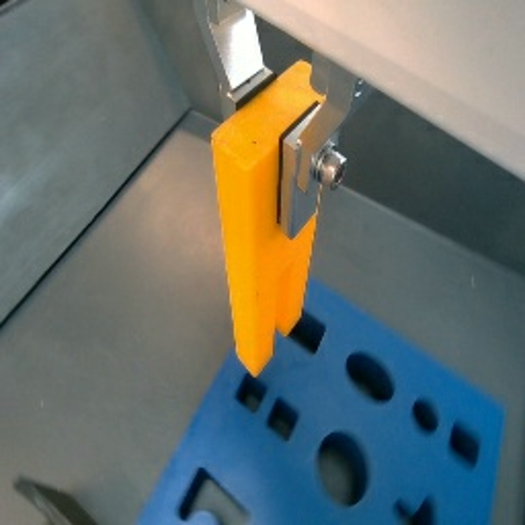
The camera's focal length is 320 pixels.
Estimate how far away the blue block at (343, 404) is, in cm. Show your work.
Actual size ≈ 25.8 cm
Edge pixels: (204, 404), (495, 404)
Size in the image = 495 - 204 = 291 px
Depth = focal length · actual size / size in the image = 320 · 25.8 / 291 = 28.4 cm
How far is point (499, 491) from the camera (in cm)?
29.6
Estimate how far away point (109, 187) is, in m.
0.450
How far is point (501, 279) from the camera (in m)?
0.395
